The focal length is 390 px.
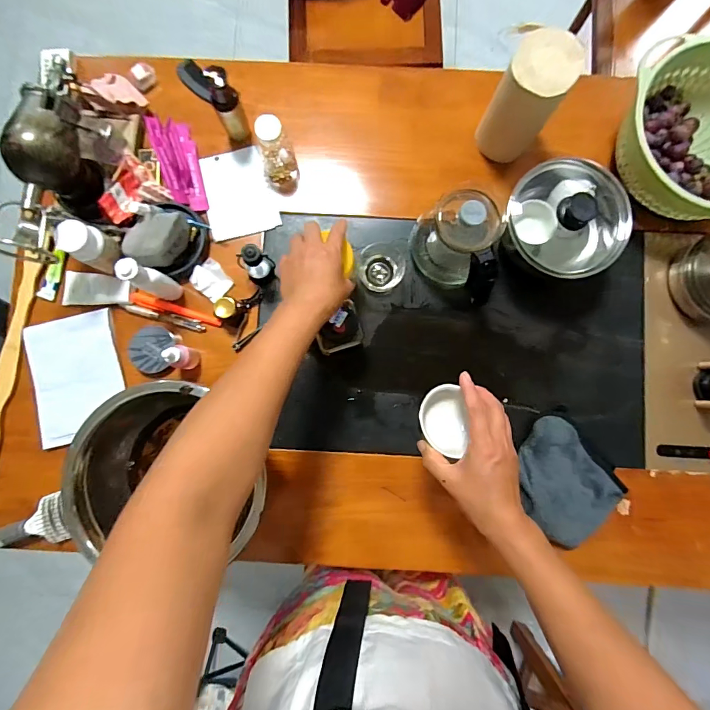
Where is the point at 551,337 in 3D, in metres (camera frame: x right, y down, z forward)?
(0.305, -0.028, 0.609)

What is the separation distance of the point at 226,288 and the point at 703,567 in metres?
0.83

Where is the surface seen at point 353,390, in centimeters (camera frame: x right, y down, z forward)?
(-0.2, 5.4, 60.9)

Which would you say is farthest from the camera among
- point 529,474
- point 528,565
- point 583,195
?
point 529,474

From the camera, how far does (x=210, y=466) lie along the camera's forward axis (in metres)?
0.29

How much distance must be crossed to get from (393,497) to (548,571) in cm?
25.6

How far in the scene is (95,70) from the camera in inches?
26.23

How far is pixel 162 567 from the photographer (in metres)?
0.24

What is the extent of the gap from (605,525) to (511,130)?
0.59 meters

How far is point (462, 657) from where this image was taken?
37.9 centimetres

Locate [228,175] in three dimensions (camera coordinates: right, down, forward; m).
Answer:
(-0.202, -0.287, 0.628)

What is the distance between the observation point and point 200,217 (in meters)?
0.62

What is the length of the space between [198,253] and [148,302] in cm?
11.2

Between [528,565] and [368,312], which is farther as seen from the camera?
[368,312]

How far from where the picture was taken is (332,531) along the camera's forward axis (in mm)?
587

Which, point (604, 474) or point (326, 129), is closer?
point (604, 474)

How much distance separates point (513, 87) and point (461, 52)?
1176 millimetres

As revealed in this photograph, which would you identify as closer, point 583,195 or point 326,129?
point 583,195

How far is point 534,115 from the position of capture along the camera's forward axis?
52.6 centimetres

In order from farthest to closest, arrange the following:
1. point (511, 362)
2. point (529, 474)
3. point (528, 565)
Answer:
point (511, 362)
point (529, 474)
point (528, 565)

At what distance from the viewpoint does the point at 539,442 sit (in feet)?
1.85

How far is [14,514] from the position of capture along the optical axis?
61.7 cm

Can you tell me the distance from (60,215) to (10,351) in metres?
0.23
